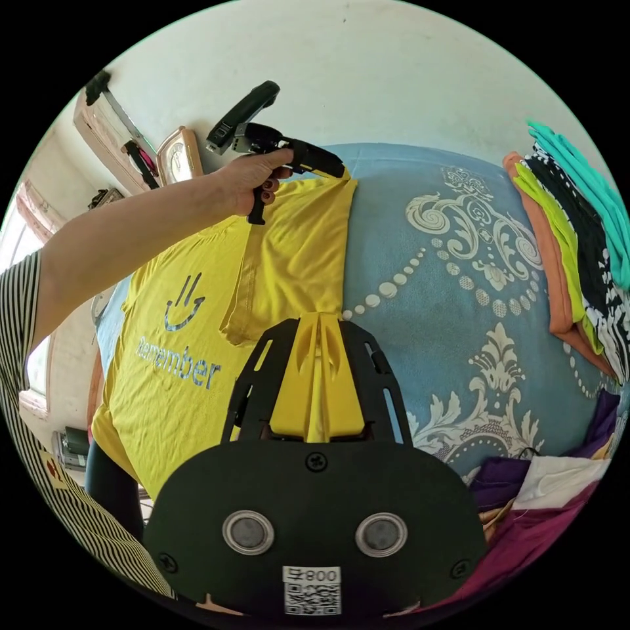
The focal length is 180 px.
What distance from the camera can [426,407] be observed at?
0.14 m

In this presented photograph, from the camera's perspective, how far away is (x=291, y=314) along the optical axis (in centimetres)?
22.1

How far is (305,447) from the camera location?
1.89 inches

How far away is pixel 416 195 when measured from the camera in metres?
0.25

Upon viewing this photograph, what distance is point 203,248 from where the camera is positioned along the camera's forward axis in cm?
37.2

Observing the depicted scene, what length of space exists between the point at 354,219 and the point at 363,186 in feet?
0.34

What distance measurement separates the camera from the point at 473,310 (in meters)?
0.16

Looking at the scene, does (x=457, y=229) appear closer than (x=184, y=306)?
Yes

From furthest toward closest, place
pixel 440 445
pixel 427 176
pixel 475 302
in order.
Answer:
pixel 427 176
pixel 475 302
pixel 440 445

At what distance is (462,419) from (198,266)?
1.664ft

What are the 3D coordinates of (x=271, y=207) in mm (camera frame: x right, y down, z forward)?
(-99, -236, 333)

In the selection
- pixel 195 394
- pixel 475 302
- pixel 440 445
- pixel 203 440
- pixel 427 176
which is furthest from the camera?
pixel 427 176

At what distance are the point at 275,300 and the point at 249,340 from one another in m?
0.06

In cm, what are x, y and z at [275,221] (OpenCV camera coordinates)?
(-8.2, -18.5, 30.9)

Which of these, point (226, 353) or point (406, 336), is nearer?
point (406, 336)

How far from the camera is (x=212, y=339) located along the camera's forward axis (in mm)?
249

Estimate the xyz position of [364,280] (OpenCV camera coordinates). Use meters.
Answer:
(0.055, -0.049, 0.217)

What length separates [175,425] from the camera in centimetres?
21.0

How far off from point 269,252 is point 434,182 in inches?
13.48

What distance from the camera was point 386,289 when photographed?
0.669ft

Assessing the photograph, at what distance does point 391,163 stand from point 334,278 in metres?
0.34

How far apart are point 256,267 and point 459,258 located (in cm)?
29.6
